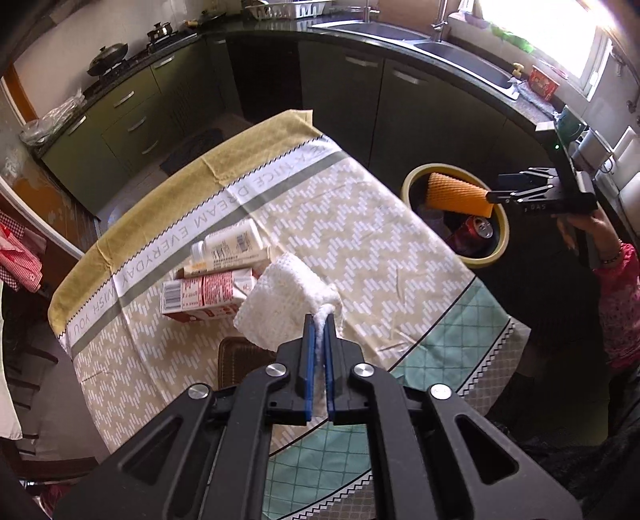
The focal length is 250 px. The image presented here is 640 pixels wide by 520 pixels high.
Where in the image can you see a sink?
[460,56]

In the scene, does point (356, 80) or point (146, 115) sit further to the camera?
point (146, 115)

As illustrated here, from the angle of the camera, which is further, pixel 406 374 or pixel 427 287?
pixel 427 287

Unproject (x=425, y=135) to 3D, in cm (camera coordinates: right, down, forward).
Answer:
(34.7, -40.9, 66.8)

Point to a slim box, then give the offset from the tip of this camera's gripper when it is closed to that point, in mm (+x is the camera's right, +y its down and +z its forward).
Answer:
[212,271], offset (-109, -25, 109)

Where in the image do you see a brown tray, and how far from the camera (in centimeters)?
(236, 360), 24.9 centimeters

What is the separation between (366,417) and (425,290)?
0.807ft

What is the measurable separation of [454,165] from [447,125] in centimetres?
13.7

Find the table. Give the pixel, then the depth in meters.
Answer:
(360,256), 0.302 meters

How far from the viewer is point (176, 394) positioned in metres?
0.230

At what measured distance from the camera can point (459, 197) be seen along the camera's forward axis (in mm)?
403

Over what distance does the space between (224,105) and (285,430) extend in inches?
76.97

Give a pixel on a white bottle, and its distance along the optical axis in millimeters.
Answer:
(230, 244), 263 millimeters

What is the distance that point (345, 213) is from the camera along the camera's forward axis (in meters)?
0.329

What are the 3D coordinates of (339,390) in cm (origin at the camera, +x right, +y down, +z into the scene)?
(0.7, 4.1, 7.0)

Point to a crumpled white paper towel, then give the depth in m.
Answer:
[286, 304], 0.144 m

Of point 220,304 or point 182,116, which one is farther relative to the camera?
point 182,116

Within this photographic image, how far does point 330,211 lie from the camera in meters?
0.331

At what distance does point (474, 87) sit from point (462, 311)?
1.880 ft

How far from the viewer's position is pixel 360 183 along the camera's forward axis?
0.352 m

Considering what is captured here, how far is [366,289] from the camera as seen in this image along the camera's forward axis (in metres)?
0.284

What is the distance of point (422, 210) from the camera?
18.82 inches

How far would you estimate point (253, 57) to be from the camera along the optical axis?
879 millimetres
